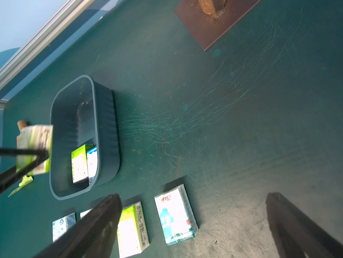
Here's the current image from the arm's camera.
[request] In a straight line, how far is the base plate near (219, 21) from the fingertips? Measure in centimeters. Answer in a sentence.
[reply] The gap between the jaw tips and the base plate near (219, 21) is about 33.6 centimeters.
